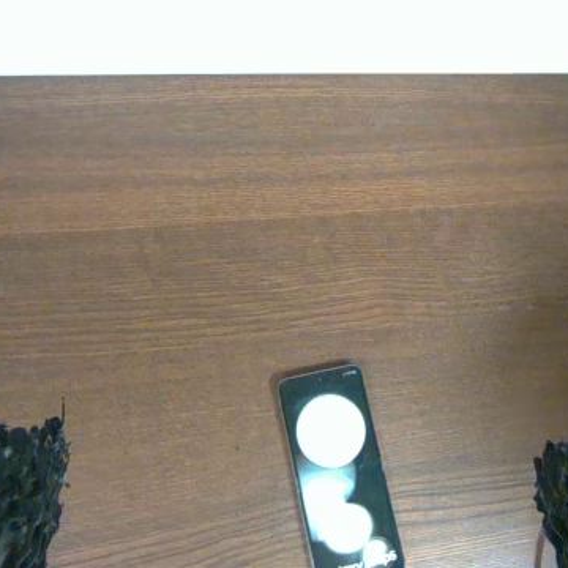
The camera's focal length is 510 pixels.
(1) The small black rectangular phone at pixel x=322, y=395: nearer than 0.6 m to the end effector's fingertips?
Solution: yes
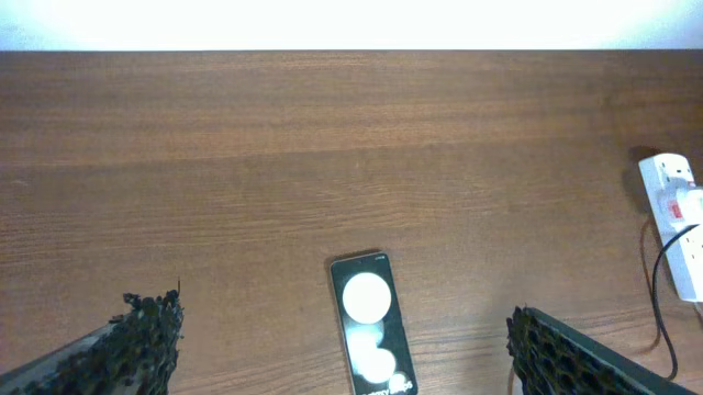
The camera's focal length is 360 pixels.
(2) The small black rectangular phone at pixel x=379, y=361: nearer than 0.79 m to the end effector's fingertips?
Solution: yes
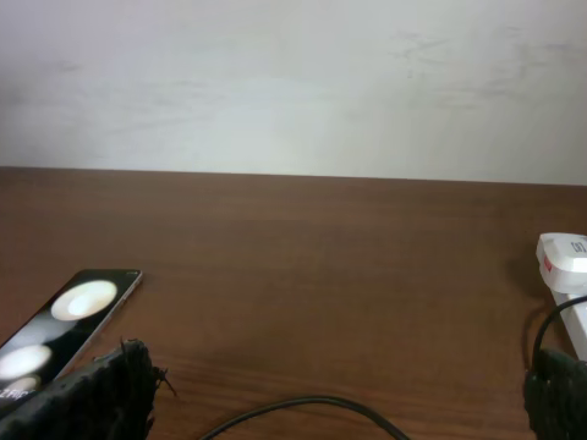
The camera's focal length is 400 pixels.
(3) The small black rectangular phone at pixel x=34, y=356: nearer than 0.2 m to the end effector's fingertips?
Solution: no
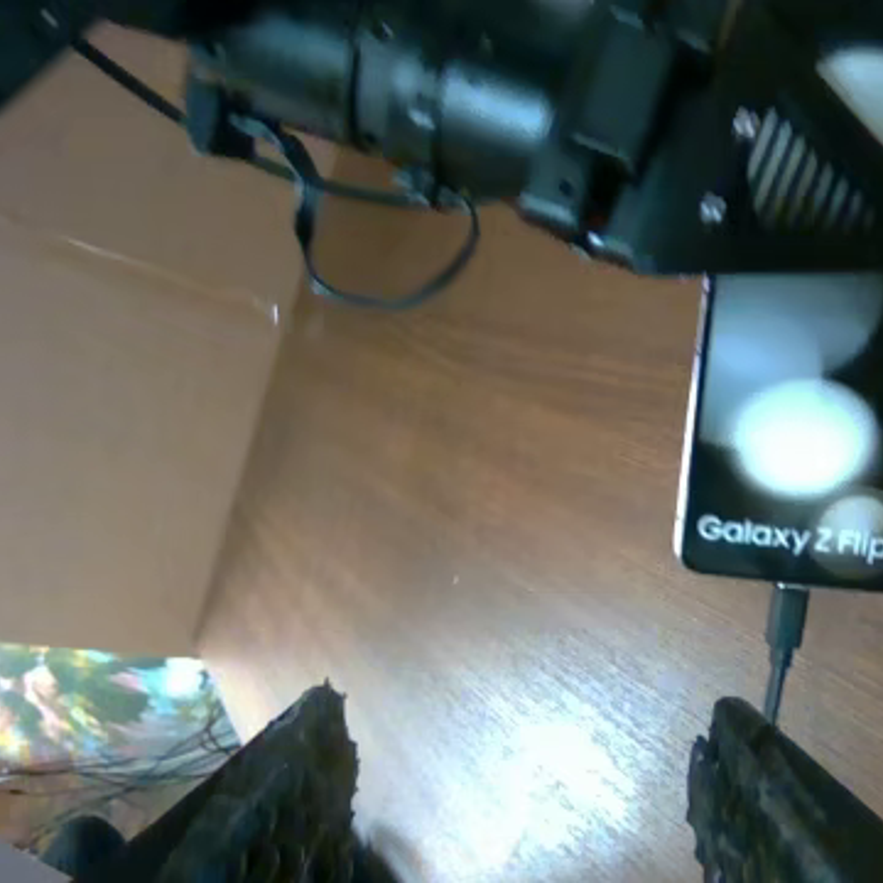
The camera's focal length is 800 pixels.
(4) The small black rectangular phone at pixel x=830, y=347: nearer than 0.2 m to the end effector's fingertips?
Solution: yes
